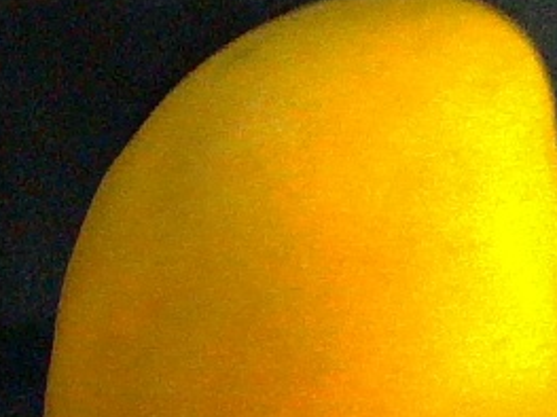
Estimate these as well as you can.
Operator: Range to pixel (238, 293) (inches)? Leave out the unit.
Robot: 2.9
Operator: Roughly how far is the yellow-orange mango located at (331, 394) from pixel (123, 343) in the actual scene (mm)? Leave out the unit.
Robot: 19
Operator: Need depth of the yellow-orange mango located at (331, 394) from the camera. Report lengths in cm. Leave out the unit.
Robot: 7.1
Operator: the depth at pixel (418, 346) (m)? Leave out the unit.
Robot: 0.073
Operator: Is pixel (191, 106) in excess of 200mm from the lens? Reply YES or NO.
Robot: NO
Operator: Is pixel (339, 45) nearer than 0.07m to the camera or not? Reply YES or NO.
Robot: NO
